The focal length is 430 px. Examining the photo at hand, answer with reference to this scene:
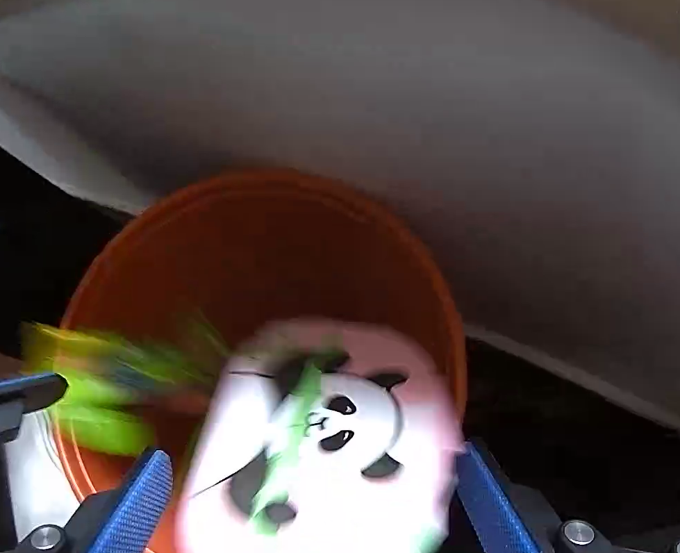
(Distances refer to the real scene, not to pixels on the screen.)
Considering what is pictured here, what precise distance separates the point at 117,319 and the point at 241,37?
0.190 meters

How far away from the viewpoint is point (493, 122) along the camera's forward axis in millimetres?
132

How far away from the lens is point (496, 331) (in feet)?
1.126

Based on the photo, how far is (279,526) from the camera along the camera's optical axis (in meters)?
0.101

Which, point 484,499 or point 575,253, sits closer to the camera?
point 484,499

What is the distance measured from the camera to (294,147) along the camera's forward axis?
8.25 inches

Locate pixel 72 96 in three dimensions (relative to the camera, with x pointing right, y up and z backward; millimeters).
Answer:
(-173, 128, -227)

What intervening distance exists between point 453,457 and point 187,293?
0.220 metres

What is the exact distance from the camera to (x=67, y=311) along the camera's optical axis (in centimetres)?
21.7

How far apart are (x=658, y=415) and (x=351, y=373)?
1.126ft

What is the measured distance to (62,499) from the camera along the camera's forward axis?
0.616 feet

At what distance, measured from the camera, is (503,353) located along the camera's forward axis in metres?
0.355

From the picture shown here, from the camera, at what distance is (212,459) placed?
116 mm

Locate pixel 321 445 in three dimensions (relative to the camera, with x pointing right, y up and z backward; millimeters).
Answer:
(-5, -49, -118)

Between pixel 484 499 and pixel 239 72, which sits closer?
pixel 484 499

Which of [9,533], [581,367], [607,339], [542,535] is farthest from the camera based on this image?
[581,367]

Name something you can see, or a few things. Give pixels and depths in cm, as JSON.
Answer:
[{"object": "pink-and-white packet", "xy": [310, 482], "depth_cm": 11.0}]

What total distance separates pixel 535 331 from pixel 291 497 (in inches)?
9.99
